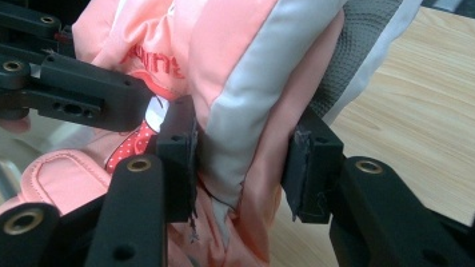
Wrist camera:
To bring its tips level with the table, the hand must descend 17.5 cm.
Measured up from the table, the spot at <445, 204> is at 0.0 cm.
